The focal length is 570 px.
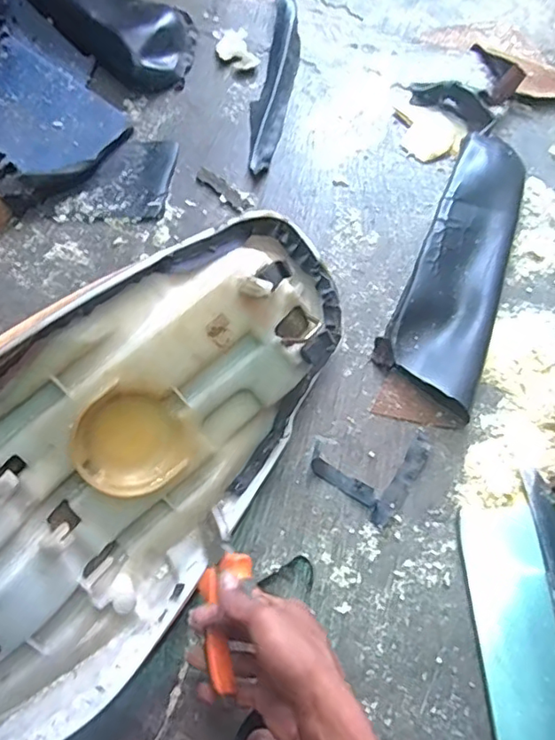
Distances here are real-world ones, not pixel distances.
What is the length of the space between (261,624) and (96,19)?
75.3 cm

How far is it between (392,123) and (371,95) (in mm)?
57

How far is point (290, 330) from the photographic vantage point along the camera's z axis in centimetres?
53.9

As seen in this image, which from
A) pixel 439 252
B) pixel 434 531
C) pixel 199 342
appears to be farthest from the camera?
pixel 439 252

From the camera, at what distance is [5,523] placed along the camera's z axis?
0.45 meters

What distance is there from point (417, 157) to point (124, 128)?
0.38 metres

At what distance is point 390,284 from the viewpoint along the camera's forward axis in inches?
26.50

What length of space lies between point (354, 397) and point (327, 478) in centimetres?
9.6

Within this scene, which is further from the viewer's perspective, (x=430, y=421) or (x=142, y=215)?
(x=142, y=215)

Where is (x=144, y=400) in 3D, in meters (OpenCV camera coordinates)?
(-0.116, 0.027, 0.496)

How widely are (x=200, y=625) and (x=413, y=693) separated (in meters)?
0.21

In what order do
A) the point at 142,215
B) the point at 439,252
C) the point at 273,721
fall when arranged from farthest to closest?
the point at 142,215 → the point at 439,252 → the point at 273,721

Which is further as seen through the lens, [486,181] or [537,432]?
[486,181]

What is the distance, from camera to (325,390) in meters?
0.62

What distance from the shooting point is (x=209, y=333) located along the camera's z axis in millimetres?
502

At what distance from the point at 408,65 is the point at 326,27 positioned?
0.449 ft

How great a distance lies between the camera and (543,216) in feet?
2.31

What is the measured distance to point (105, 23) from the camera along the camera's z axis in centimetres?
73.8

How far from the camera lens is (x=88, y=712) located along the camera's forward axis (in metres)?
0.46

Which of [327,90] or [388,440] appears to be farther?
[327,90]

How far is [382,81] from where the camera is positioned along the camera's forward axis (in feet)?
2.57

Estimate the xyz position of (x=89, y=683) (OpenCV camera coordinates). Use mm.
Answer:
(-154, 257, 468)

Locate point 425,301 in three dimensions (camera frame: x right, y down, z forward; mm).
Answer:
(163, -76, 629)
